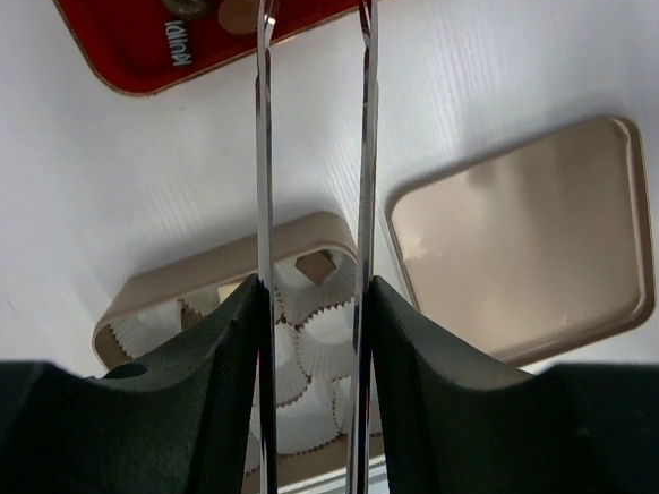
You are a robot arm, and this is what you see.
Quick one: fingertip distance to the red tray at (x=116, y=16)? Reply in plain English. Distance from the fingertips to the red tray at (x=116, y=16): 22.9 centimetres.
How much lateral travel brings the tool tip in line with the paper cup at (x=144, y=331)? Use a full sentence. I need to move sideways to line up with the paper cup at (x=144, y=331), and the move is 13.0 centimetres to the left.
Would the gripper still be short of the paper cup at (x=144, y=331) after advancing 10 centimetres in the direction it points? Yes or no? No.
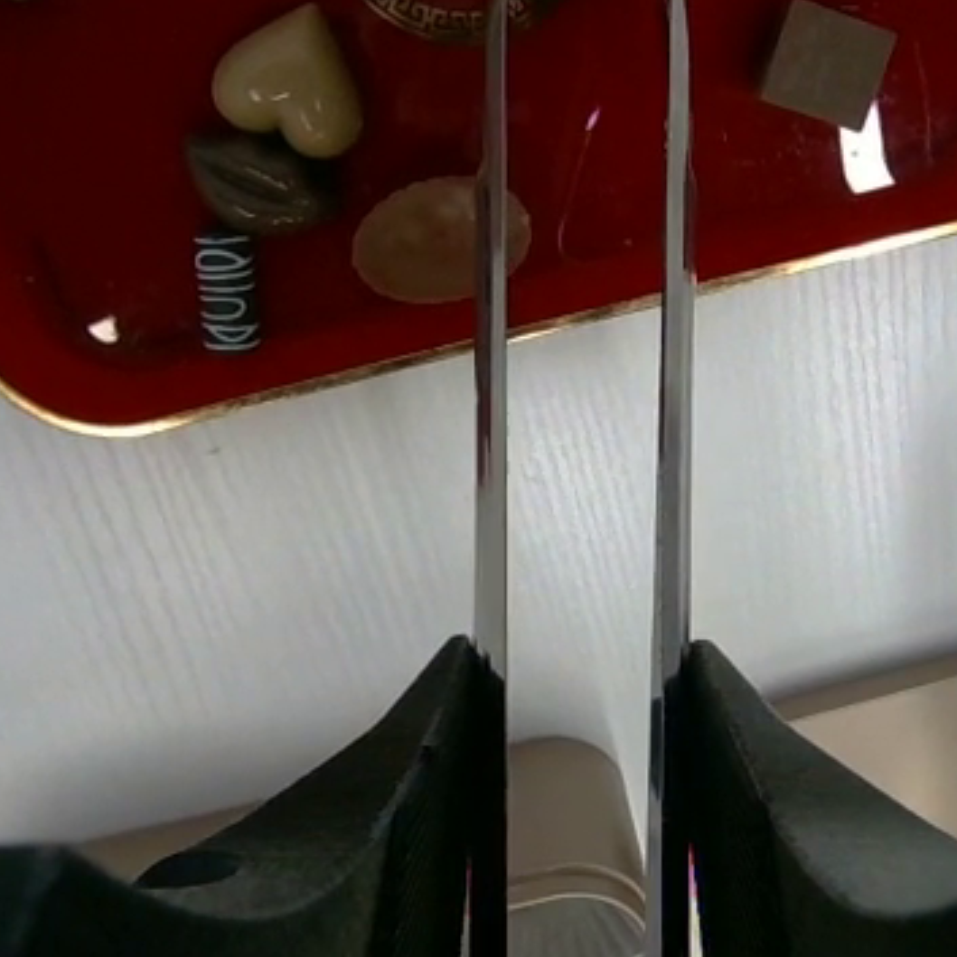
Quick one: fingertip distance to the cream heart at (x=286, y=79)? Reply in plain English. Distance from the fingertips to the cream heart at (x=286, y=79): 13.7 centimetres.
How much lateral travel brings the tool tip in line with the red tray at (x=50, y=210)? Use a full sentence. I need to move sideways to line up with the red tray at (x=50, y=210), and the move is 11.4 centimetres to the left.
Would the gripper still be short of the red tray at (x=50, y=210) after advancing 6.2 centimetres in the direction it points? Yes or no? Yes.
